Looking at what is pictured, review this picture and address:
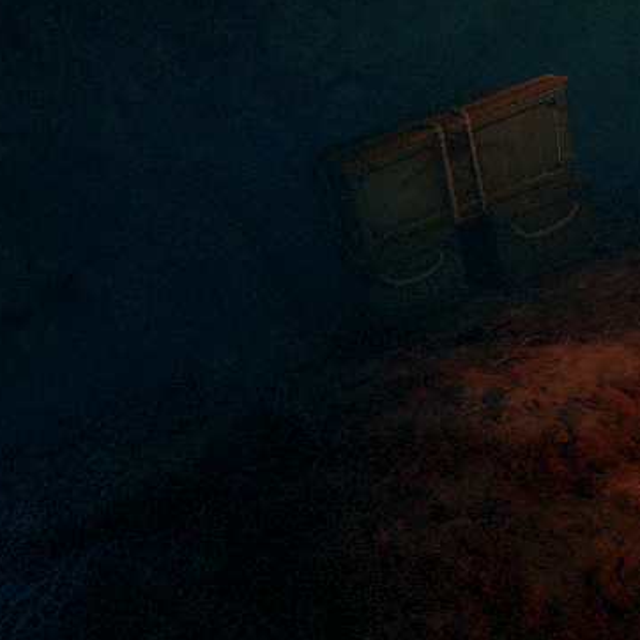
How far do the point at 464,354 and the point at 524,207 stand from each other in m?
1.86

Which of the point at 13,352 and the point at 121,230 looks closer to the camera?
the point at 13,352

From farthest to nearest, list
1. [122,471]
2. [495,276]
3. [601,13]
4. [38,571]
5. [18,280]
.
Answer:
1. [601,13]
2. [18,280]
3. [495,276]
4. [122,471]
5. [38,571]

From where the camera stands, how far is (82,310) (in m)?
7.83

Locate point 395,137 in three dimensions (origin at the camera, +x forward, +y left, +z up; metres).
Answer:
(6.24, -0.68, 1.75)

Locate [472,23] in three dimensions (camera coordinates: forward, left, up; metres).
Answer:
(8.74, -1.91, 3.81)

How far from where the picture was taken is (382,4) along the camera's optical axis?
8908mm

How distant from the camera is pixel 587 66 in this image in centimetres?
913

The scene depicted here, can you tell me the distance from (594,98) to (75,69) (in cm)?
712

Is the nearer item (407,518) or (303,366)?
(407,518)

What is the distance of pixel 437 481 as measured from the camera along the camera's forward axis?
375 centimetres

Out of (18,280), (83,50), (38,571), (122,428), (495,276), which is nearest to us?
(38,571)

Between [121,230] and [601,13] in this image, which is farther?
[601,13]

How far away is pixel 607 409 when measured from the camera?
388cm

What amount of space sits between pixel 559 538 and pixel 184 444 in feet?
10.6

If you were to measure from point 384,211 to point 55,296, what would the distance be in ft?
14.8

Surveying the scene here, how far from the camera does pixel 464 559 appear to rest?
305cm

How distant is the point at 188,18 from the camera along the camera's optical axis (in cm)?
806

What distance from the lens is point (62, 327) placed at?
7593 mm

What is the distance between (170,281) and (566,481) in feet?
20.1

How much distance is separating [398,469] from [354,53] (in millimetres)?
6876

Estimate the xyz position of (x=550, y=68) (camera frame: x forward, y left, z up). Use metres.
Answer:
(9.14, -3.05, 3.33)

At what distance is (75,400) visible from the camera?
6.80 meters
